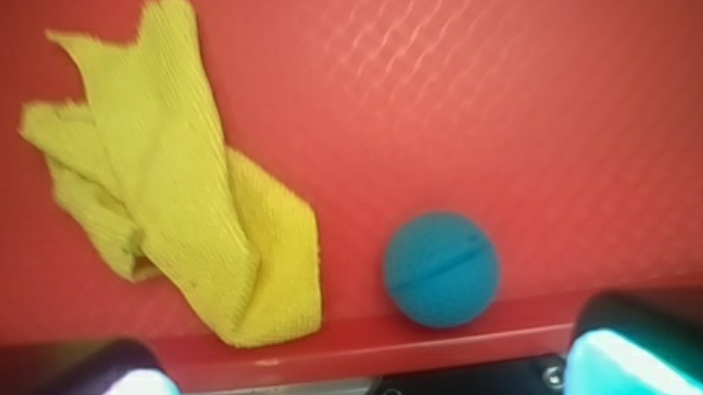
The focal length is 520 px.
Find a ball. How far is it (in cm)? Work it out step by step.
Location: (442, 265)
Opposite edges: (384, 270), (499, 270)
Size in the image = 499 − 384 = 115 px
Actual size ≈ 4.0 cm
Distance = focal length × actual size / size in the image = 520 × 4.0 / 115 = 18.1 cm
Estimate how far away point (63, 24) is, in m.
0.209
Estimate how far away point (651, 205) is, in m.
0.209
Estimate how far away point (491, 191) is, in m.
0.209
